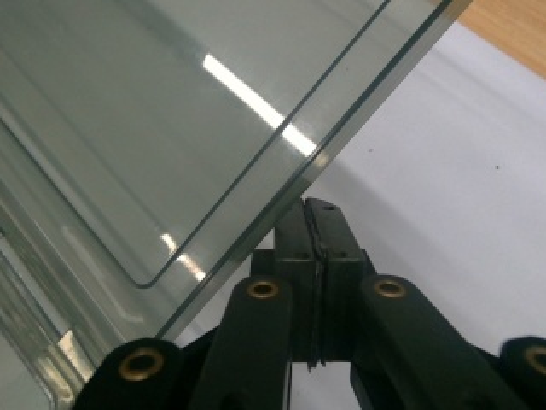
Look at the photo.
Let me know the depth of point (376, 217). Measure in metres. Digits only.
0.135
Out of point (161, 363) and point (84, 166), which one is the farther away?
point (84, 166)
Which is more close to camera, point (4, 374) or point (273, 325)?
point (273, 325)
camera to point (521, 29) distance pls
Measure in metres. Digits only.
0.189
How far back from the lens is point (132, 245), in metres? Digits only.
0.114
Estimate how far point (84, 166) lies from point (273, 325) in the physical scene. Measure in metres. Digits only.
0.102
